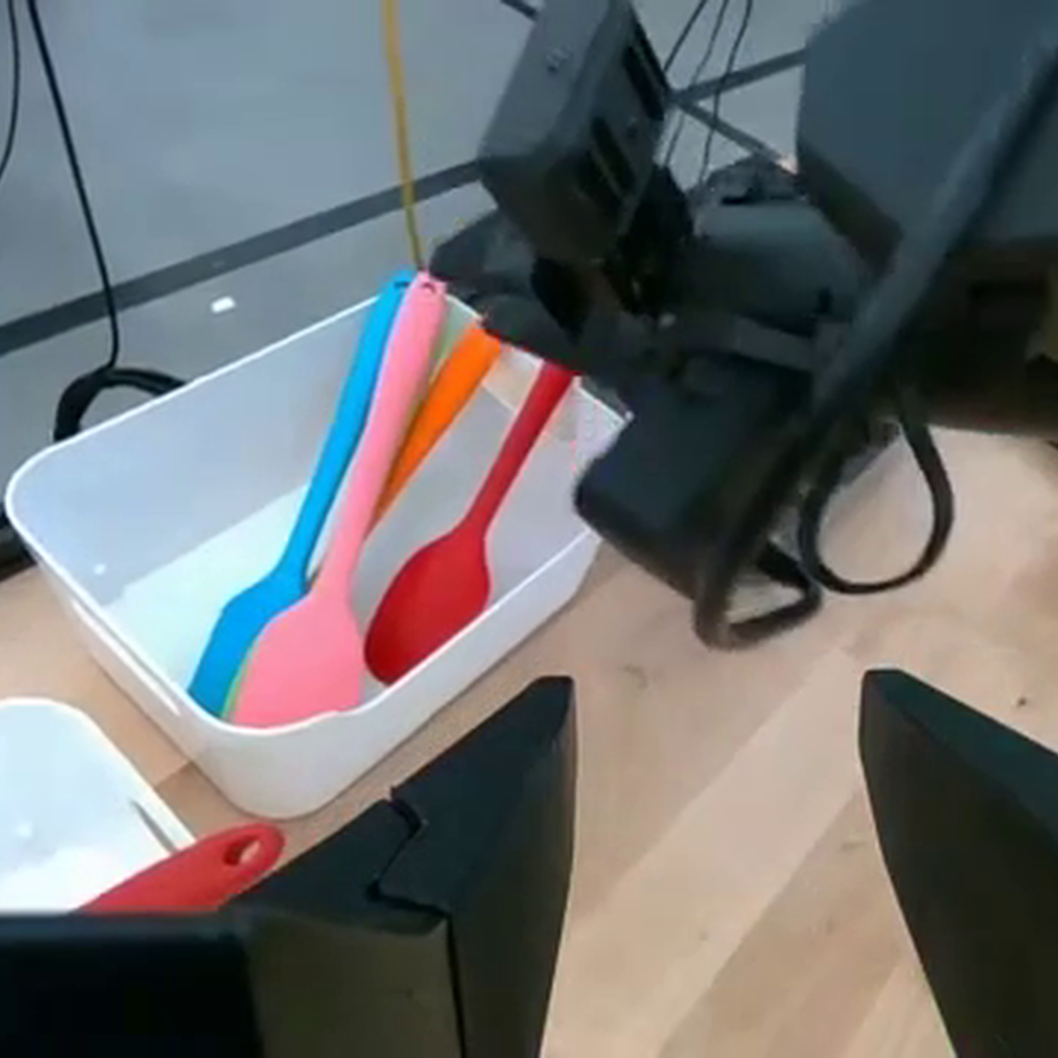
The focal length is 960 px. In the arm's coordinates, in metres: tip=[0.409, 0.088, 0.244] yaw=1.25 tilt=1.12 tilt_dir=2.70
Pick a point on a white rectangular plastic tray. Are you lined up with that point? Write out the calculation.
White rectangular plastic tray: pixel (119, 574)
Where the gripper would land if it went straight down: below the image
Offset right in the image ≈ -0.157 m
Offset up in the image ≈ 0.181 m
Image right, in the arm's axes = (cos(yaw), sin(yaw)) = (cos(1.25), sin(1.25)) = (0.315, 0.949)
Image up, in the arm's axes = (-sin(yaw), cos(yaw)) = (-0.949, 0.315)
Move = offset right × image right + offset up × image up = -0.157 × (0.315, 0.949) + 0.181 × (-0.949, 0.315) = (-0.221, -0.092) m
New position = tip + move = (0.409, 0.088) + (-0.221, -0.092) = (0.188, -0.004) m
Length of the move = √((-0.221)² + (-0.092)²) = 0.239 m
Lined up (within 0.02 m)? 0.239 ≥ 0.02, so no
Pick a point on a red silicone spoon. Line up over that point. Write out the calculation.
Red silicone spoon: pixel (445, 559)
Where the gripper would land if it went straight down: below the image
Offset right in the image ≈ -0.034 m
Offset up in the image ≈ 0.192 m
Image right, in the arm's axes = (cos(yaw), sin(yaw)) = (cos(1.25), sin(1.25)) = (0.315, 0.949)
Image up, in the arm's axes = (-sin(yaw), cos(yaw)) = (-0.949, 0.315)
Move = offset right × image right + offset up × image up = -0.034 × (0.315, 0.949) + 0.192 × (-0.949, 0.315) = (-0.193, 0.028) m
New position = tip + move = (0.409, 0.088) + (-0.193, 0.028) = (0.216, 0.116) m
Length of the move = √((-0.193)² + 0.028²) = 0.195 m
Lined up already (within 0.02 m)? 0.195 ≥ 0.02, so no
